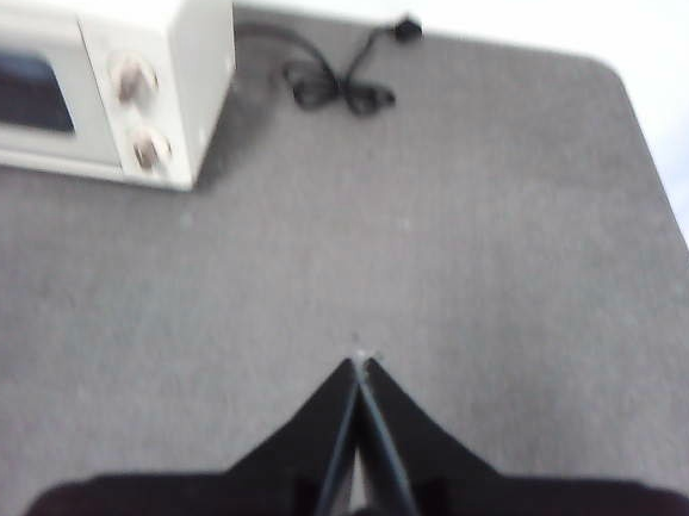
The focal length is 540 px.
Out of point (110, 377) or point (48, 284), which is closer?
point (110, 377)

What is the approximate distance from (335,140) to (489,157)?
191 millimetres

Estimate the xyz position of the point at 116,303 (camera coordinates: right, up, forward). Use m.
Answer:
(-0.200, -0.040, 0.480)

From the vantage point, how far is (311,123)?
0.653m

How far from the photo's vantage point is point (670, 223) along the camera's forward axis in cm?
64.1

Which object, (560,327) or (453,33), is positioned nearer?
(560,327)

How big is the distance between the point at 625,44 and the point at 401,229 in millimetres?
499

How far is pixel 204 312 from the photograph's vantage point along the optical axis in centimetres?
48.6

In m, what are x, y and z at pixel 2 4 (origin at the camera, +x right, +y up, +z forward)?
(-0.240, 0.179, 0.387)

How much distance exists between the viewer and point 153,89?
43.8cm

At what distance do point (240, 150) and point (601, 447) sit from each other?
470 millimetres

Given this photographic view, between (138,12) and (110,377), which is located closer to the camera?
(138,12)

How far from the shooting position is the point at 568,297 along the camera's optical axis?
1.824 ft

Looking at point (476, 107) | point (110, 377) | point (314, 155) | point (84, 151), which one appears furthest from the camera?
point (476, 107)

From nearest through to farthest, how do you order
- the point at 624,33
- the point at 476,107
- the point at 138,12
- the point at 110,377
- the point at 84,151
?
1. the point at 138,12
2. the point at 110,377
3. the point at 84,151
4. the point at 476,107
5. the point at 624,33

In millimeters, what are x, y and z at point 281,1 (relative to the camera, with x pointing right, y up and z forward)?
(-90, 373, 795)

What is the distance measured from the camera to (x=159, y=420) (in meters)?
0.426

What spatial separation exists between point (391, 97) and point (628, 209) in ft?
1.061

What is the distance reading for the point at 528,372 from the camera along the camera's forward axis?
49.8cm

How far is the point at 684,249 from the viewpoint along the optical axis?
619 millimetres

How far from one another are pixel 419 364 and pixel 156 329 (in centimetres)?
23.4

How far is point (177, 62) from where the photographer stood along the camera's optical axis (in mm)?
429

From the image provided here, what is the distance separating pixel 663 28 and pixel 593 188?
0.297 meters
